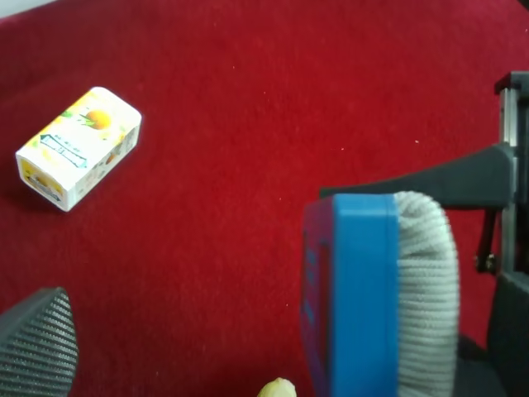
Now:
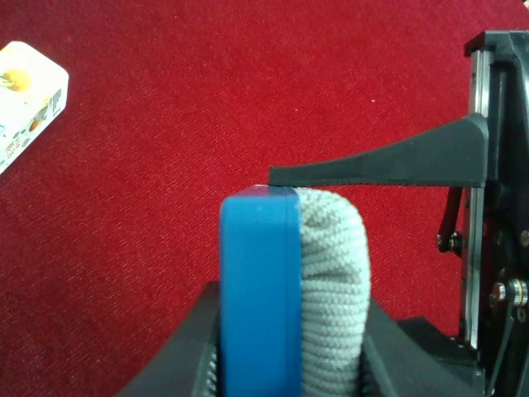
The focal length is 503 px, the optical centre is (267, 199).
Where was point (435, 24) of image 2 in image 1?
[477, 71]
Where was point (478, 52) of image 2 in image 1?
[506, 90]
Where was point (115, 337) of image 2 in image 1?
[172, 352]
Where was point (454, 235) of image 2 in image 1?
[490, 256]
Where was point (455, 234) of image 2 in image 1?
[490, 256]
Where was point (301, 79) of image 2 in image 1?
[347, 122]
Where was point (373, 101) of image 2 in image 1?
[416, 142]
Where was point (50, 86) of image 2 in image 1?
[126, 125]
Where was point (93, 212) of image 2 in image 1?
[157, 238]
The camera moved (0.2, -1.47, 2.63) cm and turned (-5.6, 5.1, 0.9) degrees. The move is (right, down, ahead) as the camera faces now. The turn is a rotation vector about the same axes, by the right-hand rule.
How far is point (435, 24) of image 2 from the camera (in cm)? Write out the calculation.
Match in image 1: (477, 71)
Lens distortion: small
Without the rotation = (477, 71) rotated by (5.6, -5.1, -0.9) degrees = (429, 19)
Disparity in x = 429 - 435 = -6 px, too small to triangulate
Depth by eye: about 56.2 cm
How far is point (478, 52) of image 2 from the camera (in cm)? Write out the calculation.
Match in image 1: (506, 90)
Lens distortion: small
Without the rotation = (506, 90) rotated by (5.6, -5.1, -0.9) degrees = (457, 39)
Disparity in x = 457 - 478 = -21 px
Pixels from centre = 457 - 267 = 190 px
Depth = (focal length * move right - pixels from centre * move ahead) / disparity = (503 * 0.2 - 190 * 2.63) / (-21) = (100.6 - 499.7) / (-21) = -399.1 / (-21) = 19.0 cm
